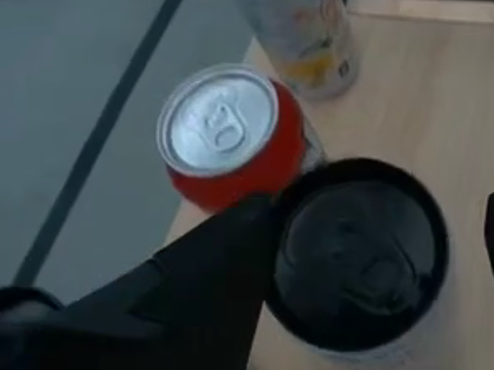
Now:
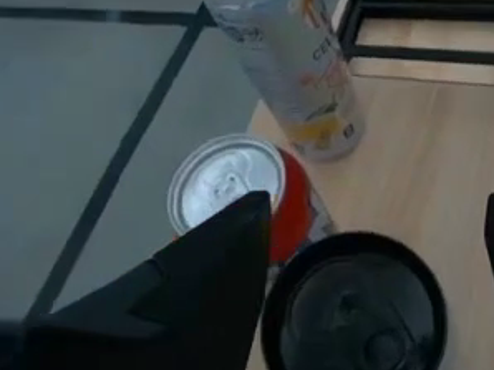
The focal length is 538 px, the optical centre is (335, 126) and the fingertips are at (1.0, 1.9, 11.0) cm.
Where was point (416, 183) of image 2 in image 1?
[412, 122]
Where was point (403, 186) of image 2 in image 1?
[399, 125]
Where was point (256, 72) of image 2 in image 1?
[248, 5]
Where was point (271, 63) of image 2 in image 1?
out of view
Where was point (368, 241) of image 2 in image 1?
[365, 168]
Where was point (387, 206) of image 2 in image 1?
[381, 144]
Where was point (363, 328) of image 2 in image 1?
[361, 253]
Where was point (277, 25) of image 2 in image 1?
out of view
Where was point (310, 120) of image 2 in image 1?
[304, 56]
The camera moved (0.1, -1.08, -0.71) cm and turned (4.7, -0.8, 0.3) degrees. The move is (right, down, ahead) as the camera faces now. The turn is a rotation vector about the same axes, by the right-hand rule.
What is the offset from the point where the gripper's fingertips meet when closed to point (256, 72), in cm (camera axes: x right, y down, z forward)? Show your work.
Match in image 1: (248, 5)
Lens distortion: small
With the camera's turn undone = (248, 5) rotated by (-4.7, 0.8, -0.3) degrees = (256, 51)
Shift in y = 51 - 72 = -21 px
Pixels from centre = 51 - 126 = -75 px
Depth = (focal length × move down - pixels from centre × move ahead) / shift = (538 × (-1.08) - (-75) × (-0.71)) / (-21) = (-581.04 - 53.25) / (-21) = -634.29 / (-21) = 30.2 cm
Right of the camera = (x - centre x) × depth / focal length = (256 - 335) × 30.2 / 538 = -4.4 cm
Down from the camera = (y - centre y) × depth / focal length = (72 - 126) × 30.2 / 538 = -3.0 cm
Offset = (right, down, depth) - fingertips = (-4.4, -3.0, 30.2) - (1.0, 1.9, 11.0) = (-5.4, -4.9, 19.2) cm
Between the fingers? no
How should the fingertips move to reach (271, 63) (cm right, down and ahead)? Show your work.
Match in image 1: out of view, so can't triangulate
Depth by eye ≈ 28.5 cm
Right of the camera = (x - centre x) × depth / focal length = (271 - 335) × 28.5 / 538 = -3.4 cm
Down from the camera = (y - centre y) × depth / focal length = (63 - 126) × 28.5 / 538 = -3.3 cm
Offset = (right, down, depth) - fingertips = (-3.4, -3.3, 28.5) - (1.0, 1.9, 11.0) = (-4.4, -5.2, 17.5) cm
Between the fingers? no
